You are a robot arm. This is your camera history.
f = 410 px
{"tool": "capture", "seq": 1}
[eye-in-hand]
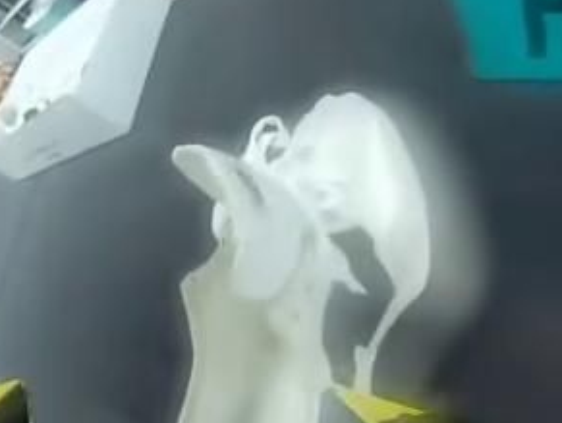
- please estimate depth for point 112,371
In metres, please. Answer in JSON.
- {"answer_m": 0.36}
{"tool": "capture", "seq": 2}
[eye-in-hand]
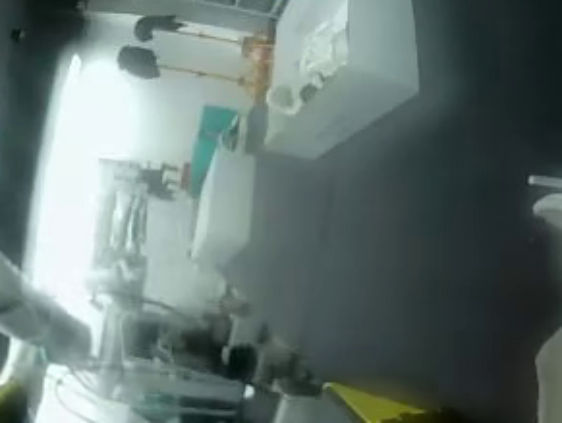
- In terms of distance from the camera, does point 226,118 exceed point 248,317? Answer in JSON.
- {"answer": false}
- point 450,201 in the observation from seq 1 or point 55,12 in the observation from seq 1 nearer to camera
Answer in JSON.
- {"answer": "point 450,201 in the observation from seq 1"}
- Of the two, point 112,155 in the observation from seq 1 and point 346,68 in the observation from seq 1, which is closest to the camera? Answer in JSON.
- {"answer": "point 346,68 in the observation from seq 1"}
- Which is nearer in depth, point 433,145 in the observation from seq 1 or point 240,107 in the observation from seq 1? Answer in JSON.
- {"answer": "point 433,145 in the observation from seq 1"}
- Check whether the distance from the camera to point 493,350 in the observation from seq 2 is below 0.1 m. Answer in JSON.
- {"answer": false}
